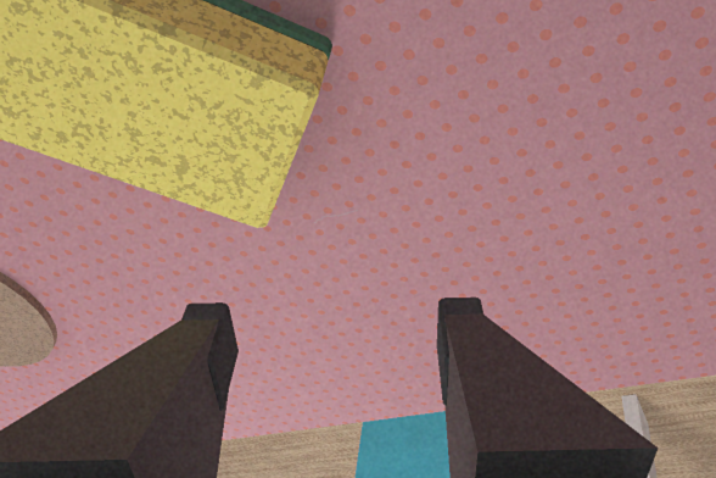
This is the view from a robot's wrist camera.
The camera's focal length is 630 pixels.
Is the sponge less than 20 centimetres from where the fingers end?
a) Yes
b) No
a

Is the spot at (711, 15) less than 20 centimetres from where the fingers end?
a) Yes
b) No
a

Is the spot at (218, 170) less than 6 centimetres from where the fingers end?
a) No
b) Yes
a

